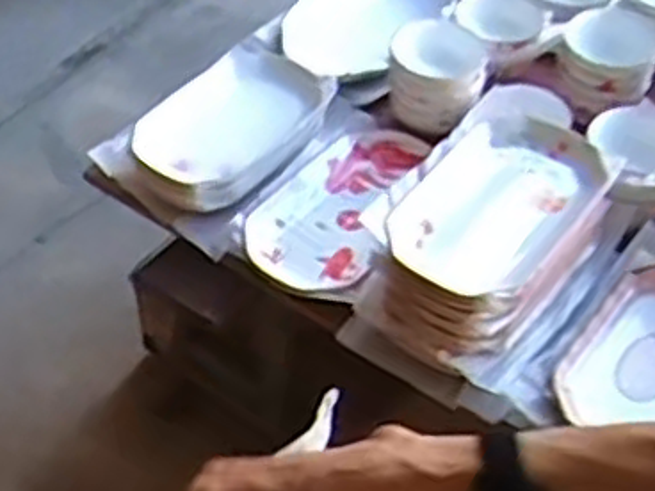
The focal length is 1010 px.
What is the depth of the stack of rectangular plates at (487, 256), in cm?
120.1
